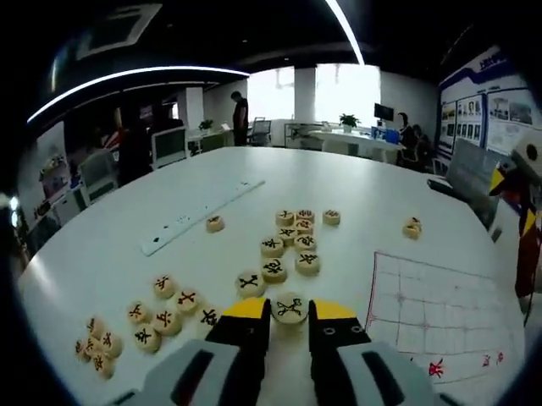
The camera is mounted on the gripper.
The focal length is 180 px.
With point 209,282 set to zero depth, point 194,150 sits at 337.8 cm.
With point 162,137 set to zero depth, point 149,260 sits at -122.5 cm.
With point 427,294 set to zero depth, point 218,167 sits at 43.0 cm.
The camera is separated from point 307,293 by 15.7 cm.
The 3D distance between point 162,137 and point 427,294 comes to 213.0 cm.
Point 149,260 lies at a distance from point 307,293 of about 20.6 cm.
